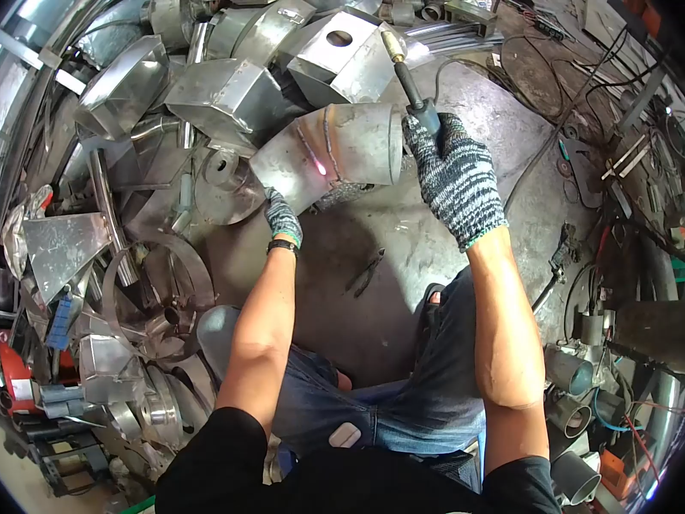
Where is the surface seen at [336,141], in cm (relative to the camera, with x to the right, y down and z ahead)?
(-1.2, -25.9, 54.8)

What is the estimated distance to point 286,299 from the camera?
0.457 m

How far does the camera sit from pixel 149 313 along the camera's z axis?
1.000m

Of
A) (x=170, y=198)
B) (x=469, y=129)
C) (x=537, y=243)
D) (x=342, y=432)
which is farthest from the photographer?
(x=170, y=198)

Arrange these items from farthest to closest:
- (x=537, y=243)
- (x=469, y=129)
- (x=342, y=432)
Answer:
(x=469, y=129)
(x=537, y=243)
(x=342, y=432)

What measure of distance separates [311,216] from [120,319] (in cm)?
122.2

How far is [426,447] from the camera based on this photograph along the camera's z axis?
375 millimetres

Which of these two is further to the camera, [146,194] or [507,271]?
[146,194]

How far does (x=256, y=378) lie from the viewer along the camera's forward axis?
0.305m

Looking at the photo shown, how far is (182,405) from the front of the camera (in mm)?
830

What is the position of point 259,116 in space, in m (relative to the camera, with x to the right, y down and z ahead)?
(-0.263, -0.450, 0.724)

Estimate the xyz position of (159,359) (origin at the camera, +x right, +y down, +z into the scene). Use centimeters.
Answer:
(-82.7, 48.0, 91.8)

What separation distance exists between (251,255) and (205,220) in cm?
28.7

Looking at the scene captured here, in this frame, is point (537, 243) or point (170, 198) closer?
point (537, 243)

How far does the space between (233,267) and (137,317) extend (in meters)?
0.680

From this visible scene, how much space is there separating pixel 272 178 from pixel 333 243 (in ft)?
1.102

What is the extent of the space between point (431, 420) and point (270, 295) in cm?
35.9

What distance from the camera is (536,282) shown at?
0.701m

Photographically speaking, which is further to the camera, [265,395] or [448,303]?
[448,303]

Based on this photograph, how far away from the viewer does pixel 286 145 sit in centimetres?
57.4

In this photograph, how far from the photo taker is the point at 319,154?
1.873ft

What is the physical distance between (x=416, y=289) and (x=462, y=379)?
1.555 feet

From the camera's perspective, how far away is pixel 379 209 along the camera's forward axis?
840 millimetres
